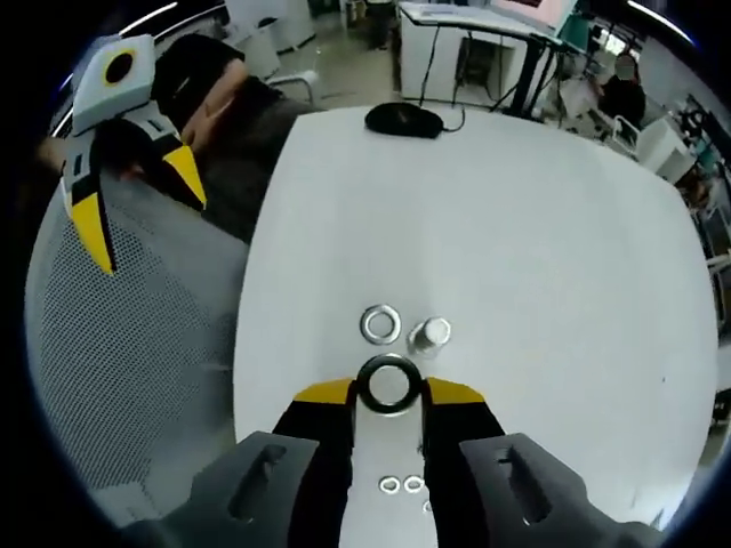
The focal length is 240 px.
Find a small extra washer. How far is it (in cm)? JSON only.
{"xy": [386, 311], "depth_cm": 21.5}
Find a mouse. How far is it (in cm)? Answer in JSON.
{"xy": [392, 119], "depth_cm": 28.4}
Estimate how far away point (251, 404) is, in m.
0.187
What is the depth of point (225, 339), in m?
0.223
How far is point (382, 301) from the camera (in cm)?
21.9
